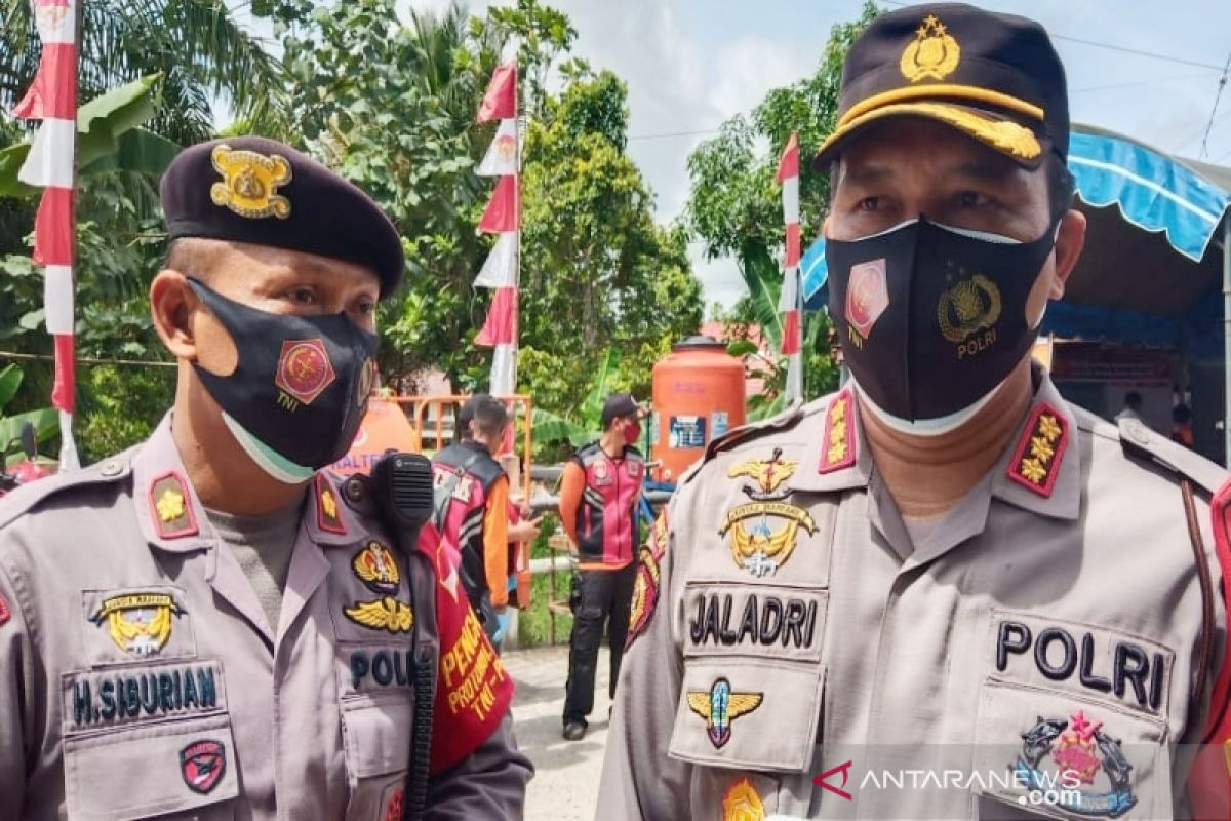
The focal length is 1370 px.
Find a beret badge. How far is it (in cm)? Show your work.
Location: (250, 183)
Endpoints: (209, 155), (289, 204)
Size in pixels = sqrt((289 - 209)^2 + (204 - 155)^2) = 94 px
Real size ≈ 6.9 cm
Depth = focal length * real size / size in pixels = 1370 * 6.9 / 94 = 100.6 cm
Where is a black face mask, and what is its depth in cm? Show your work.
Location: (934, 314)
Endpoints: (842, 341), (1036, 277)
Size in pixels = sqrt((1036 - 842)^2 + (341 - 277)^2) = 204 px
Real size ≈ 13.3 cm
Depth = focal length * real size / size in pixels = 1370 * 13.3 / 204 = 89.3 cm
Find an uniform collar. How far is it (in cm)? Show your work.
Location: (187, 513)
Endpoints: (133, 489), (355, 523)
Size in pixels = sqrt((355 - 133)^2 + (523 - 489)^2) = 225 px
Real size ≈ 16.3 cm
Depth = focal length * real size / size in pixels = 1370 * 16.3 / 225 = 99.2 cm
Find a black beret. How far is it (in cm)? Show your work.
Location: (278, 203)
Endpoints: (167, 168), (399, 242)
Size in pixels = sqrt((399 - 167)^2 + (242 - 168)^2) = 244 px
Real size ≈ 18.0 cm
Depth = focal length * real size / size in pixels = 1370 * 18.0 / 244 = 101.1 cm
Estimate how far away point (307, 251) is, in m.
1.015
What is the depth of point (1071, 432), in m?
0.902
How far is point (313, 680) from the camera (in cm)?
96.5
